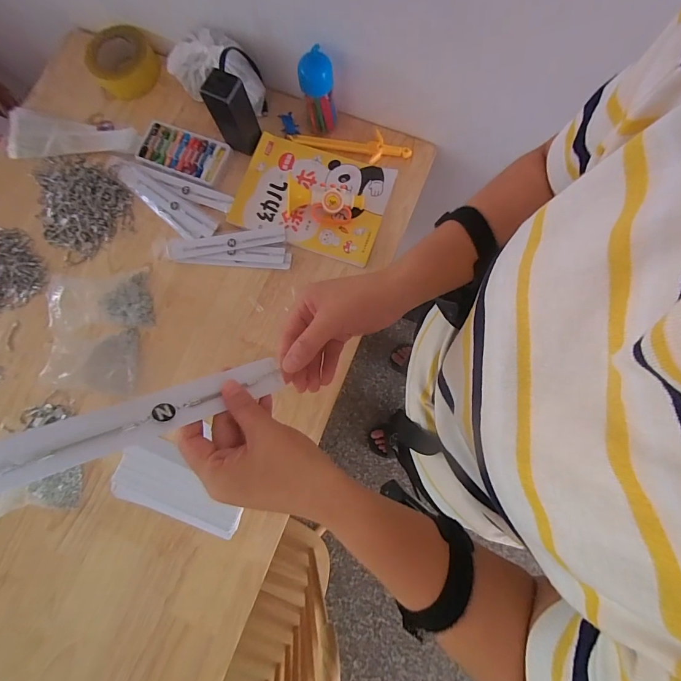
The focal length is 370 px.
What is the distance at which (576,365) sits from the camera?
0.204 metres

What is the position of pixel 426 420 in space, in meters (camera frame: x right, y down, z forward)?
(0.103, 0.094, 0.436)

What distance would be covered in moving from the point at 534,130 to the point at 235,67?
0.479 meters

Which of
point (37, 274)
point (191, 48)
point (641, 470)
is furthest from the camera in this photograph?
point (37, 274)

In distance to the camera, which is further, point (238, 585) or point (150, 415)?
point (238, 585)

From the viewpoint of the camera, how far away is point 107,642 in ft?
1.816

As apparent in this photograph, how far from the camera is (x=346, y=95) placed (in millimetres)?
640

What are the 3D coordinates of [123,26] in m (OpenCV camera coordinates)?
(-0.400, -0.581, 0.681)

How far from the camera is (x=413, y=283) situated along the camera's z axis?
0.316m

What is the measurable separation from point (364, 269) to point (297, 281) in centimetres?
11.7

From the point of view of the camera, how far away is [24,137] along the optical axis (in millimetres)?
716

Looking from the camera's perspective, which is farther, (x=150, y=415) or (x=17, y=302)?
(x=17, y=302)

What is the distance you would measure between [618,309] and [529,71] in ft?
1.446

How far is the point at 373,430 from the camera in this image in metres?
1.235

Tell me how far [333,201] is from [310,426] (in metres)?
0.370

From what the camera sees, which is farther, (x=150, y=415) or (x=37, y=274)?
(x=37, y=274)

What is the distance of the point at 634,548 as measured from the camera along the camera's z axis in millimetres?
161

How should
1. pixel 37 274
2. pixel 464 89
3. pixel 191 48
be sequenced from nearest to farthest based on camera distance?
1. pixel 464 89
2. pixel 191 48
3. pixel 37 274

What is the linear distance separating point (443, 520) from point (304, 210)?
523mm

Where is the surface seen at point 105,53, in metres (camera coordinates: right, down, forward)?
(-0.440, -0.539, 0.694)

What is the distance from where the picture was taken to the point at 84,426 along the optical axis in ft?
0.774

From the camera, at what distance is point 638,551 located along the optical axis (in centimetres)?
16.0

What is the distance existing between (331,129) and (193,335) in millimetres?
440
